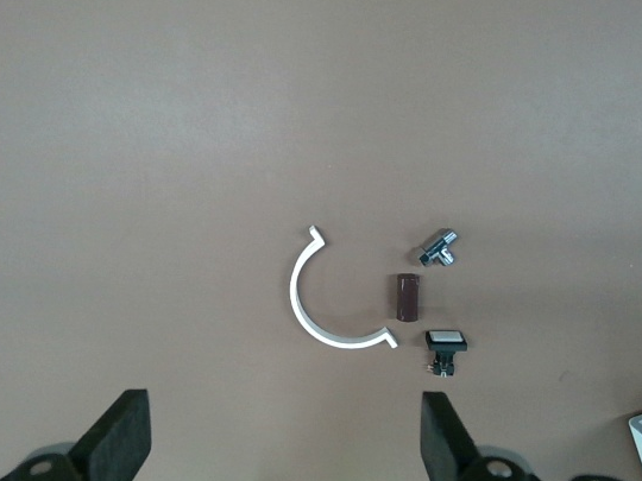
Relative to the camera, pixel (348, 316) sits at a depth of 25.5 inches.
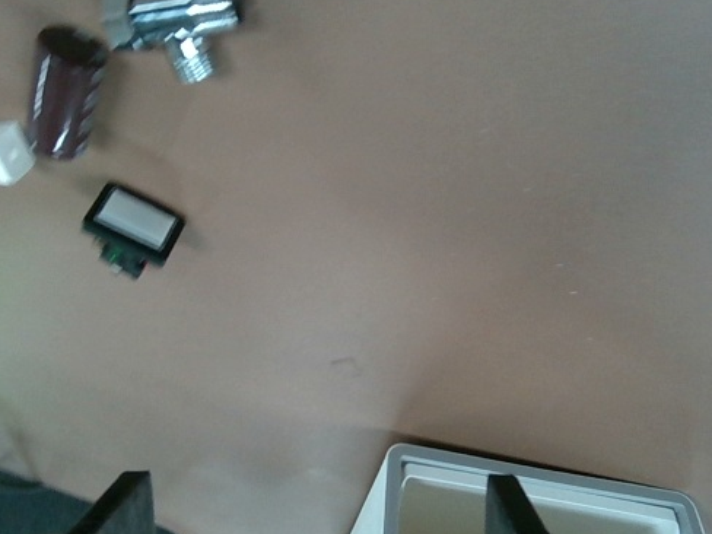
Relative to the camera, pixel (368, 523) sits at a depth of 19.9 inches.
